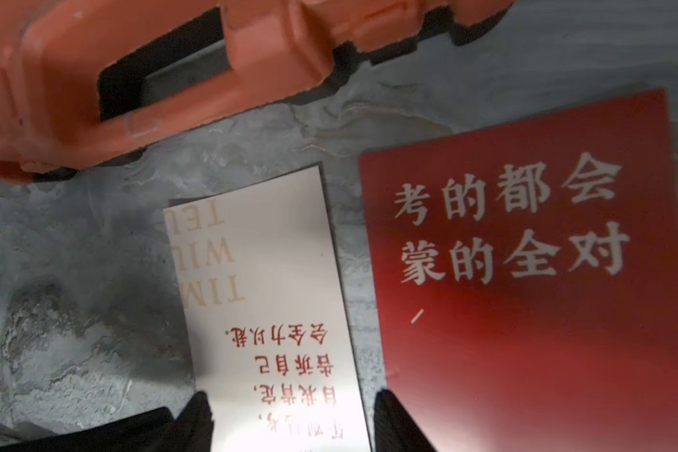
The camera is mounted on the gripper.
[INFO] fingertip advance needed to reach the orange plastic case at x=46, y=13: 8.8 cm
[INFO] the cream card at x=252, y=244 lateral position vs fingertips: 2.3 cm to the left
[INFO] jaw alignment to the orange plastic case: 10.0 cm to the left / 10.2 cm up
